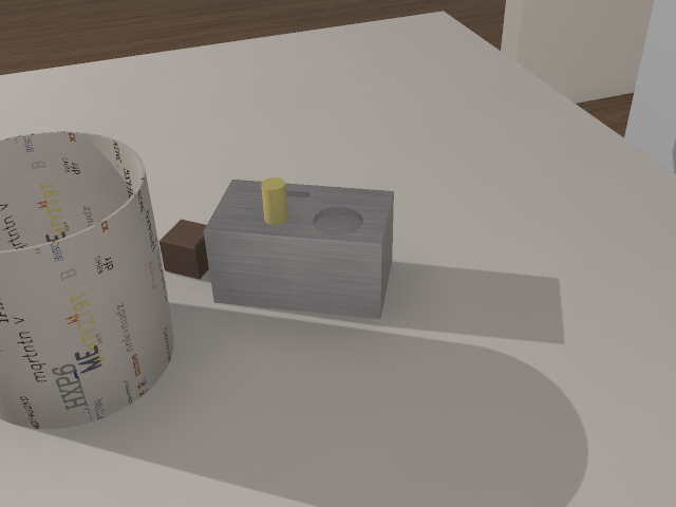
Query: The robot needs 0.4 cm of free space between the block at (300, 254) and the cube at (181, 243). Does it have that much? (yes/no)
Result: yes
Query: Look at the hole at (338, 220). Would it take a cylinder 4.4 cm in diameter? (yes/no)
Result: no
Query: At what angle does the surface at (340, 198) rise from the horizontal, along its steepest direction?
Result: 0°
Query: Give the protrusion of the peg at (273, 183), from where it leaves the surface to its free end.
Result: 2.0 cm
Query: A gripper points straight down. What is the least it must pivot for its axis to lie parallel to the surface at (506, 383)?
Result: 90°
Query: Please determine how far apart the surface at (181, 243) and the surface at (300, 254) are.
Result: 7.2 cm
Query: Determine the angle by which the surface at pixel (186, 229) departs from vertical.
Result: 90°
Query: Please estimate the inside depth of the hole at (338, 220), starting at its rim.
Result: 0.4 cm
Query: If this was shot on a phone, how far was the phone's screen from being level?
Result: 54°
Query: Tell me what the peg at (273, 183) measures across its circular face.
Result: 1.1 cm
